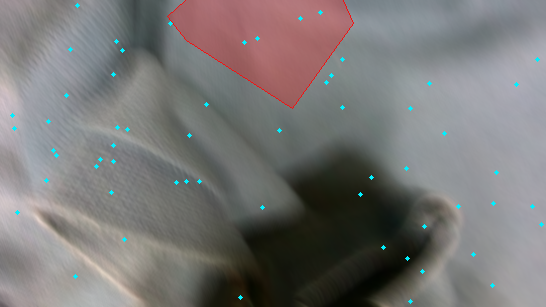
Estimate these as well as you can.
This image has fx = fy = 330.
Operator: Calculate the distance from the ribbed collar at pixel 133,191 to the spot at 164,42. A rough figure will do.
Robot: My estimate is 50 millimeters.
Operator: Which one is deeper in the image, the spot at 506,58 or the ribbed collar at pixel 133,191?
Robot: That's the spot at 506,58.
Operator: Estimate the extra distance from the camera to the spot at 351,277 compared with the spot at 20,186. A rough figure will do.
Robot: by 23 millimeters
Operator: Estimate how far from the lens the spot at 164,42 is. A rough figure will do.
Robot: It's roughly 103 millimeters from the lens.
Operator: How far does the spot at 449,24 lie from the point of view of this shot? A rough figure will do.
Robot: Somewhere near 141 millimeters.
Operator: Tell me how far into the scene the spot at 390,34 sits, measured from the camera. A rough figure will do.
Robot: 135 millimeters from the camera.
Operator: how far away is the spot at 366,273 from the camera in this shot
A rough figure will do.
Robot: It's about 123 millimeters away.
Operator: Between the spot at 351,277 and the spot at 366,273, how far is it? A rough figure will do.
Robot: Roughly 6 millimeters.
